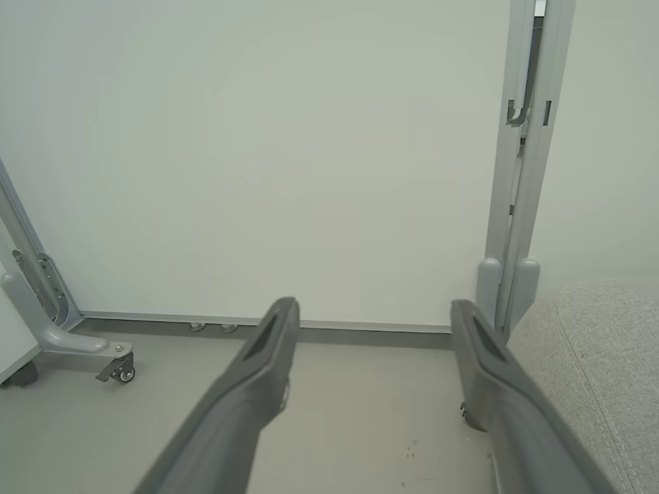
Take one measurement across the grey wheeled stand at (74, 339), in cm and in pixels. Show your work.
Actual size ≈ 28.6 cm
Opposite edges: (10, 299), (134, 377)
Size in pixels = √((134 − 10)² + (377 − 299)²) = 146 px
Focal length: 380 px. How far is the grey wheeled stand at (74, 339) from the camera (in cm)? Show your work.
Distance = focal length × actual size / size in pixels = 380 × 28.6 / 146 = 74.4 cm
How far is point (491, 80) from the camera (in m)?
0.555
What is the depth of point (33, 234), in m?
0.816
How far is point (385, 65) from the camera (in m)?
0.565
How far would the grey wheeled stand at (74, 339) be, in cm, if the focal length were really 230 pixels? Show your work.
Distance = focal length × actual size / size in pixels = 230 × 28.6 / 146 = 45.1 cm
